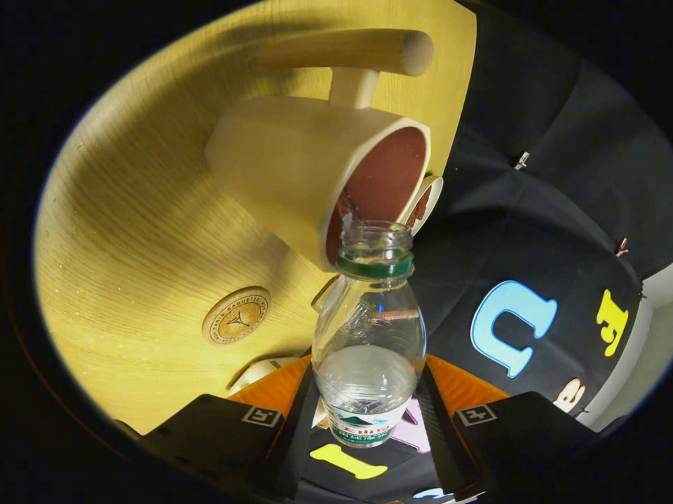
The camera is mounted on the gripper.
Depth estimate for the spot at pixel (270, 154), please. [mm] 77 millimeters
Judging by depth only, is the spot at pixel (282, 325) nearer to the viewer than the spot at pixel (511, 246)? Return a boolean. true
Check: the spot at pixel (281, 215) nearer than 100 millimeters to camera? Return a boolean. true
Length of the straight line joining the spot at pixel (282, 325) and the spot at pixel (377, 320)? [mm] 290 millimeters
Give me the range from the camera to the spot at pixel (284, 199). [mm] 76 millimeters
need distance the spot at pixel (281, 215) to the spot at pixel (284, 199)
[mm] 8 millimeters
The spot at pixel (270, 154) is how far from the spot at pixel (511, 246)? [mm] 858 millimeters
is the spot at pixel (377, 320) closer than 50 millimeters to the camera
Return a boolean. false
